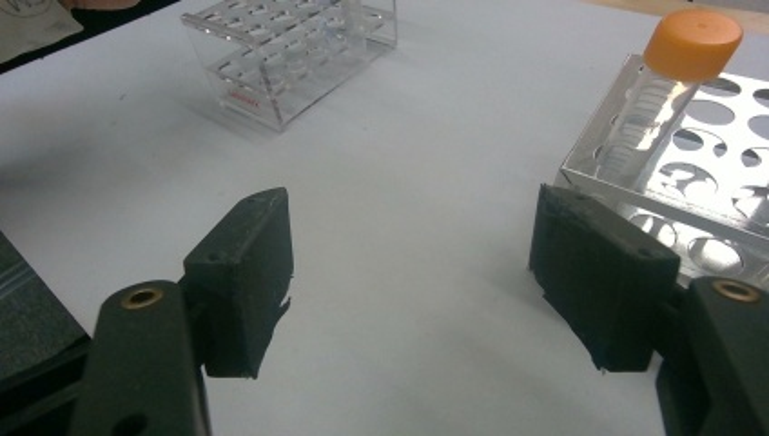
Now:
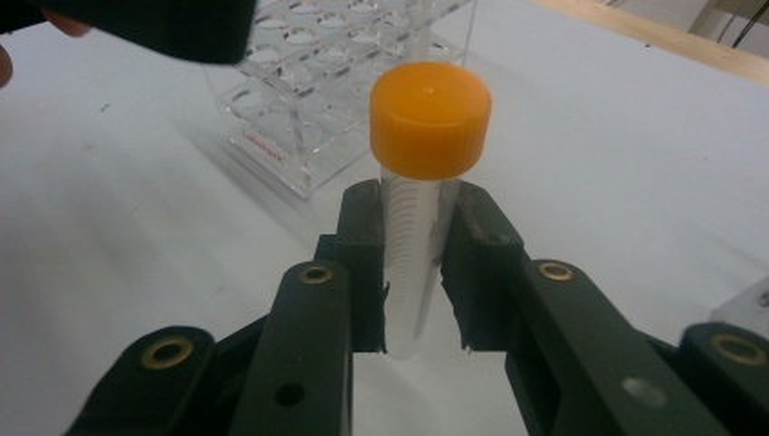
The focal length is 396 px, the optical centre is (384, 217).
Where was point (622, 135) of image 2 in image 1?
[527, 60]
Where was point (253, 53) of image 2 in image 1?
[227, 25]
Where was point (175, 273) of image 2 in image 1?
[186, 188]
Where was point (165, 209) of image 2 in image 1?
[176, 152]
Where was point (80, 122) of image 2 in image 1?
[105, 108]
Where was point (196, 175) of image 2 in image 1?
[196, 128]
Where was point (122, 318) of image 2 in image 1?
[152, 217]
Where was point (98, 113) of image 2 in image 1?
[118, 101]
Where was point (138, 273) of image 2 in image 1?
[160, 191]
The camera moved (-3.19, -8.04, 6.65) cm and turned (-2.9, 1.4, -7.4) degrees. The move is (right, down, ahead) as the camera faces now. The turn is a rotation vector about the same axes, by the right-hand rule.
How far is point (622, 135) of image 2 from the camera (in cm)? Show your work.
Match in image 1: (527, 60)
Lens distortion: small
Without the rotation = (527, 60) rotated by (2.9, -1.4, 7.4) degrees = (539, 57)
Shift in x = 539 - 622 = -83 px
Pixels from centre = 539 - 384 = 155 px
Depth = (focal length * move right - pixels from centre * move ahead) / shift = (396 * (-3.19) - 155 * 6.65) / (-83) = (-1263.24 - 1030.75) / (-83) = -2293.99 / (-83) = 27.6 cm
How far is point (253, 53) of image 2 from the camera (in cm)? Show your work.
Match in image 1: (227, 25)
Lens distortion: small
Without the rotation = (227, 25) rotated by (2.9, -1.4, 7.4) degrees = (240, -23)
Shift in y = -23 - 53 = -76 px
Pixels from centre = -23 - 217 = -240 px
Depth = (focal length * move down - pixels from centre * move ahead) / shift = (396 * (-8.04) - (-240) * 6.65) / (-76) = (-3183.84 - (-1596)) / (-76) = -1587.84 / (-76) = 20.9 cm
